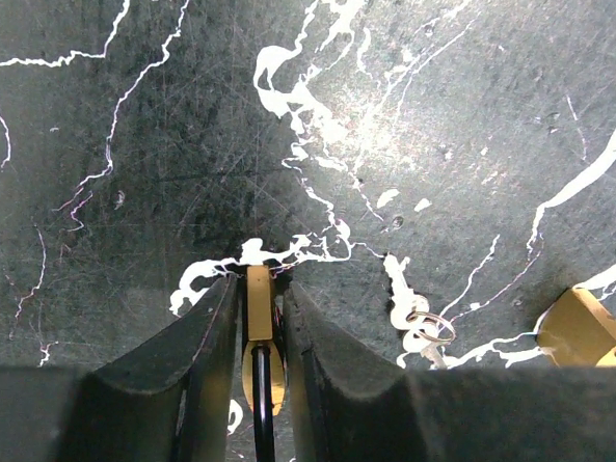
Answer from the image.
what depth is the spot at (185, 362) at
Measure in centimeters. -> Approx. 7.5 cm
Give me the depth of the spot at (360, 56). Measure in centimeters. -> Approx. 11.0 cm
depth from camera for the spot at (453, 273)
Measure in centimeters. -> Approx. 15.8 cm
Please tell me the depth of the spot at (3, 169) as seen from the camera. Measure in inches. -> Approx. 4.4 in
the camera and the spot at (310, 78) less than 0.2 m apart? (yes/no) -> Yes
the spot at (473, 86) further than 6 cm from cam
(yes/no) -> Yes
